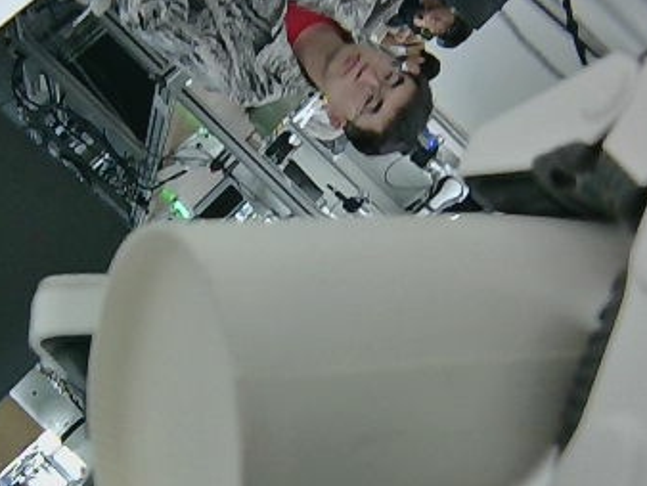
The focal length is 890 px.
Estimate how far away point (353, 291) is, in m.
0.114
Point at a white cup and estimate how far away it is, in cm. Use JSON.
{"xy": [328, 398], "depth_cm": 10.7}
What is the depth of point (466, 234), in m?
0.124
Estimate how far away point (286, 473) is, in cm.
10.5
